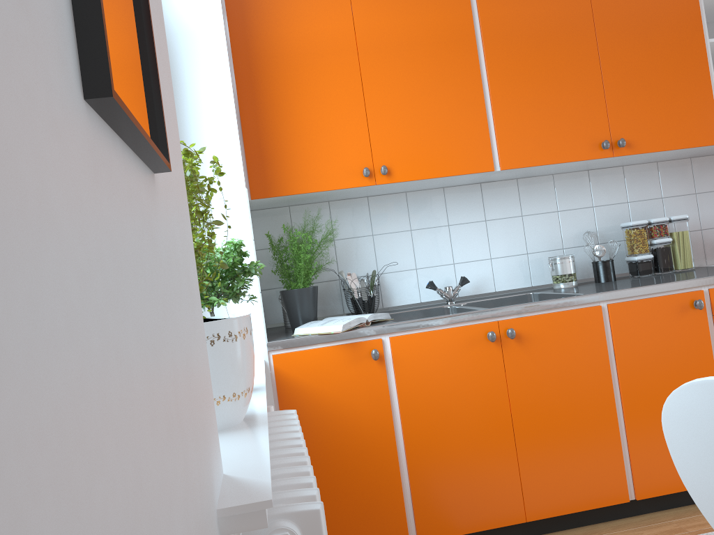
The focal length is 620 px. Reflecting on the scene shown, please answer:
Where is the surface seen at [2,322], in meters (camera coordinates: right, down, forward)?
(-0.11, 0.02, 0.21)

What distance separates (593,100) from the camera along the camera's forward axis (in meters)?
2.70

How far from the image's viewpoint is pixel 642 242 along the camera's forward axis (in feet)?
9.40

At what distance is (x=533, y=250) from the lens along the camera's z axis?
3.02 metres

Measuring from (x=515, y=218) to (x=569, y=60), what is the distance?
75 cm

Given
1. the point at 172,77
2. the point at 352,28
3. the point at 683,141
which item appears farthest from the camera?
the point at 683,141

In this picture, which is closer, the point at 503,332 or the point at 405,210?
the point at 503,332

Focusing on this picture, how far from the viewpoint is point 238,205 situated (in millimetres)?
2180

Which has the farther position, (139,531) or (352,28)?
(352,28)

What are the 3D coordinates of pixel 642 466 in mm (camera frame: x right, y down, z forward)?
(1148, 777, 2332)

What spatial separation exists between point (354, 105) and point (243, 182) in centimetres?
66

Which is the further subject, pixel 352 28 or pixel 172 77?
pixel 352 28

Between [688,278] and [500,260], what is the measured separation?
0.83 metres

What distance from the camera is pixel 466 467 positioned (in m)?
2.25

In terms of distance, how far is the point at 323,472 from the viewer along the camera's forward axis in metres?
2.18

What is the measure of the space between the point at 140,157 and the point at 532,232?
108 inches

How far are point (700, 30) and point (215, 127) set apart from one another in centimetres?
222

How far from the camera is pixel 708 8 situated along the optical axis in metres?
2.97

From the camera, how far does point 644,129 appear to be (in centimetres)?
273

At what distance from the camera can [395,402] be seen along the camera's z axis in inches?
88.0

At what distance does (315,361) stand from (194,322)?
4.72 feet

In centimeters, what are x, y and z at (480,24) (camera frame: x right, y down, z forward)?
(61, -101, 265)

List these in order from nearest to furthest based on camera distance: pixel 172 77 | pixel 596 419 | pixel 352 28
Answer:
1. pixel 172 77
2. pixel 596 419
3. pixel 352 28
